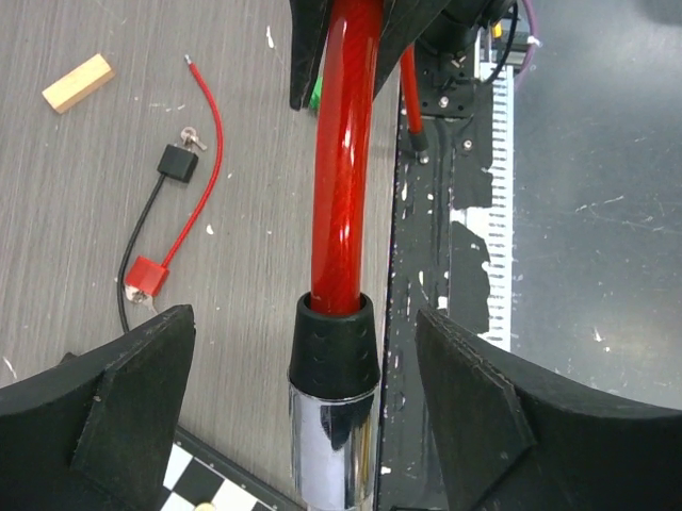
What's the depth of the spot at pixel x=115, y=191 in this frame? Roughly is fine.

48 cm

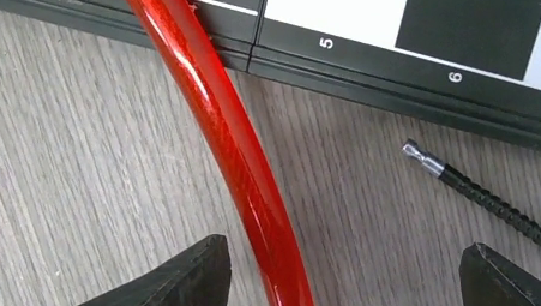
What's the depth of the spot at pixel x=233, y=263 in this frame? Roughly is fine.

17 cm

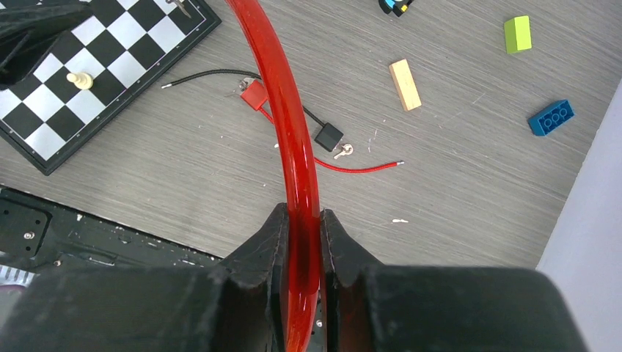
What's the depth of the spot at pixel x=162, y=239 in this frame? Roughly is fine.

47 cm

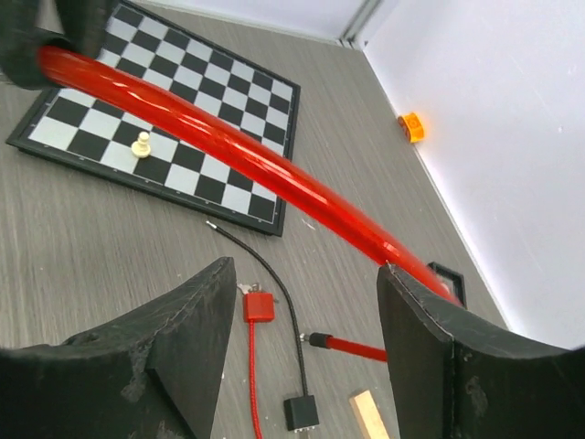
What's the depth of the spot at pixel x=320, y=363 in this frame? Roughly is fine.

48 cm

